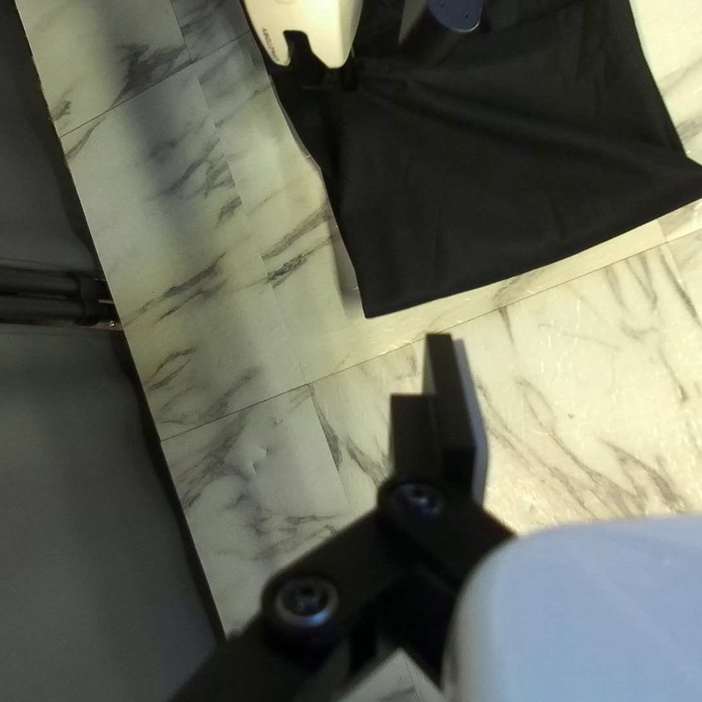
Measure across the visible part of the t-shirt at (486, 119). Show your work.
Physical size: about 25.9 cm
Edge pixels: (325, 185), (644, 56)
Size in the image = sqrt((644 - 325)^2 + (185 - 56)^2) = 344 px
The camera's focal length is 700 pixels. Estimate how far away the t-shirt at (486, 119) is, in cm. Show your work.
Distance from the camera = focal length * physical size / size in the image = 700 * 25.9 / 344 = 52.7 cm
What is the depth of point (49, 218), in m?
0.655
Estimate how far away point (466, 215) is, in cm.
54.5
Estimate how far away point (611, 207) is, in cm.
51.2
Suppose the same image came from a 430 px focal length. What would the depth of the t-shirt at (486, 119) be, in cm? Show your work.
Distance from the camera = focal length * physical size / size in the image = 430 * 25.9 / 344 = 32.4 cm
